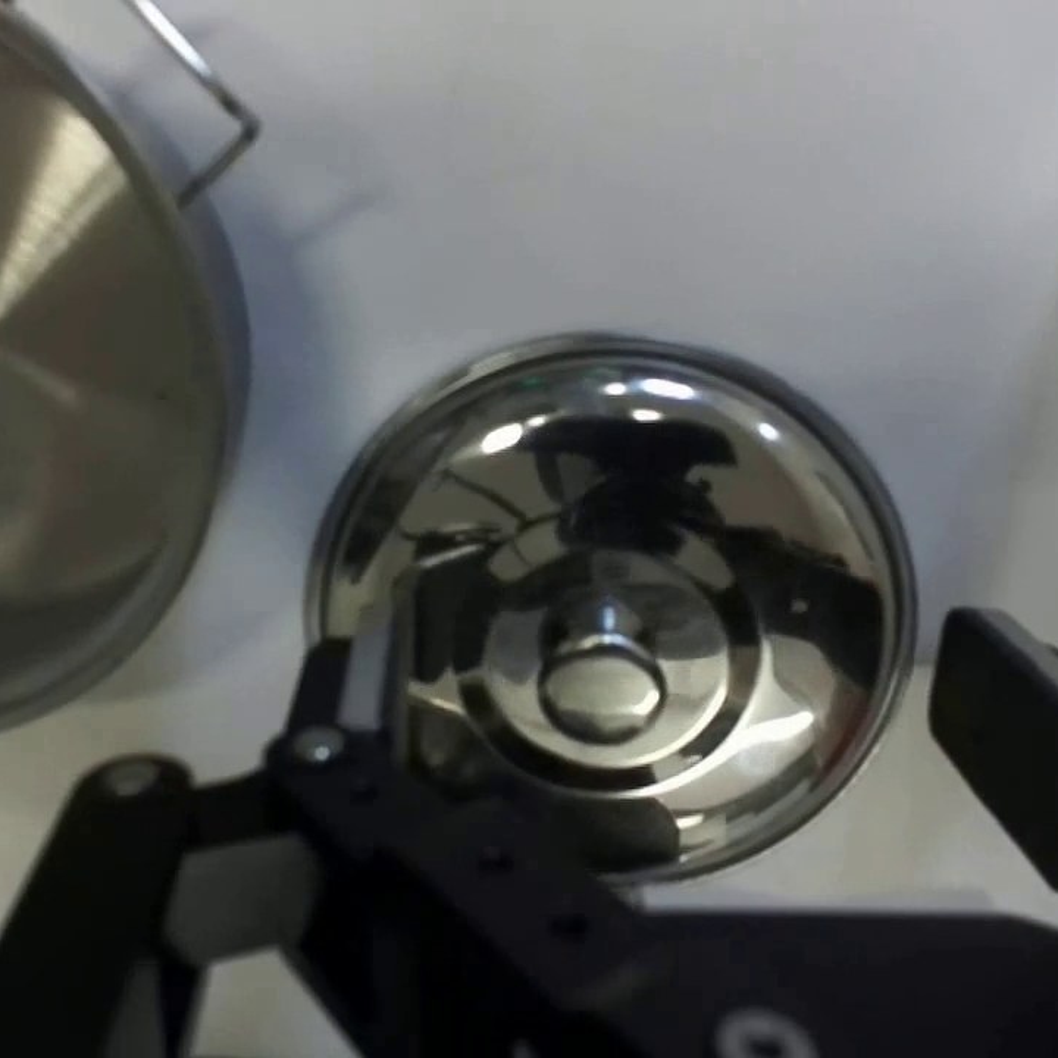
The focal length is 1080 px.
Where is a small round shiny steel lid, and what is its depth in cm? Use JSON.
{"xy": [614, 523], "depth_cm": 16.3}
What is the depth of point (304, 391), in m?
0.166
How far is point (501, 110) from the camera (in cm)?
15.0
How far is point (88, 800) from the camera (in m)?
0.106
